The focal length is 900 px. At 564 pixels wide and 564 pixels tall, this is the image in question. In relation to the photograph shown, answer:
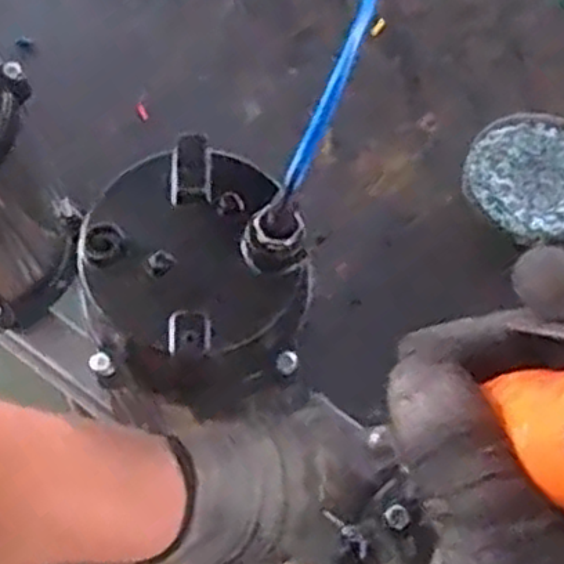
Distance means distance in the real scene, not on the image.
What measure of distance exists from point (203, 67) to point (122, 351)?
0.398 meters

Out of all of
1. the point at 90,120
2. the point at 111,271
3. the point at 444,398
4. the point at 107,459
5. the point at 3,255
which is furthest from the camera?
the point at 90,120

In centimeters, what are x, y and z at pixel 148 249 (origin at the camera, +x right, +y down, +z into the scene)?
(-6.6, -1.6, 43.9)

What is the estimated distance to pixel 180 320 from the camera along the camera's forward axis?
1.372ft

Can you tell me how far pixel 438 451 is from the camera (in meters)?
0.246

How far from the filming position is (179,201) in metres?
0.447

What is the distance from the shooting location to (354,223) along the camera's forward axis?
72.7 centimetres

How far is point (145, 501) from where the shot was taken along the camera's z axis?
41.6 centimetres

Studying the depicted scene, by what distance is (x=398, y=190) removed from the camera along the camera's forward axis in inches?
28.92

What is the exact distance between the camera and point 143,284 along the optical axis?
0.436 meters

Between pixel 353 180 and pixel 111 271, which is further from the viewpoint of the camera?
pixel 353 180

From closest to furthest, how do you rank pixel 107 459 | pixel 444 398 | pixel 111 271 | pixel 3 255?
pixel 444 398 → pixel 107 459 → pixel 111 271 → pixel 3 255

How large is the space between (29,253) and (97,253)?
26.7 cm

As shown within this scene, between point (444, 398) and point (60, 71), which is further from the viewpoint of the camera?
point (60, 71)

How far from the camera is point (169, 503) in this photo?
1.420ft

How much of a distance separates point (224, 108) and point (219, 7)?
9.5cm

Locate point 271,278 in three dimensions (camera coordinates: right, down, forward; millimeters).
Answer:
(-5, -2, 436)

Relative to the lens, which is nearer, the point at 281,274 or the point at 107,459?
the point at 107,459

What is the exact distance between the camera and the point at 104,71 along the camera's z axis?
30.32 inches

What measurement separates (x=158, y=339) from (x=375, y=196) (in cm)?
34.4

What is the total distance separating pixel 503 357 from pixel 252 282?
181mm

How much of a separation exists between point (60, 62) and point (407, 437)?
1.995ft

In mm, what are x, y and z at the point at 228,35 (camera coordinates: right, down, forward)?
(-47, -219, 798)
